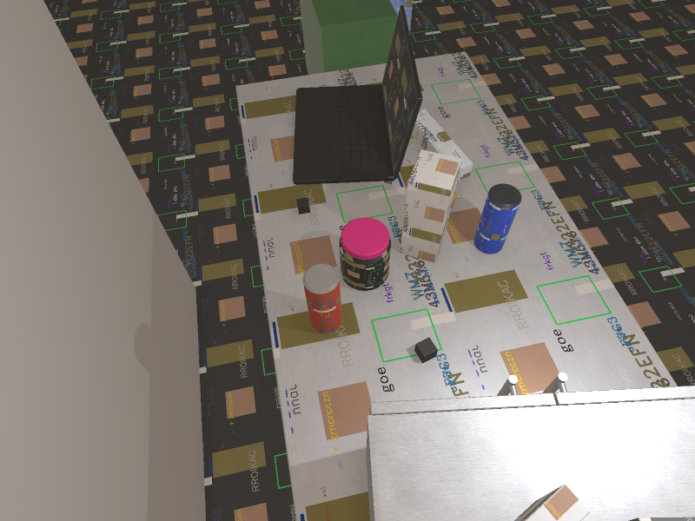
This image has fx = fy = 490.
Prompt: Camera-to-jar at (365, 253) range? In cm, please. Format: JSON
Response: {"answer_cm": 75.8}

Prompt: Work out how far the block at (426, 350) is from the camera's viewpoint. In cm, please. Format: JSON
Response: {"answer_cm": 75.0}

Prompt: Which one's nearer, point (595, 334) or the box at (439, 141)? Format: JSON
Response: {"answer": "point (595, 334)"}

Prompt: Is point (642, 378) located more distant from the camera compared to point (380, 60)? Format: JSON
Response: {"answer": false}

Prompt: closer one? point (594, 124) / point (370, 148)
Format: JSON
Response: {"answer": "point (370, 148)"}

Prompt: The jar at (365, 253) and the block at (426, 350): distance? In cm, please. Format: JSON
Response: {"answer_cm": 17.6}

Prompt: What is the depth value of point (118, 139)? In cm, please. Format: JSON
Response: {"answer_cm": 235.5}

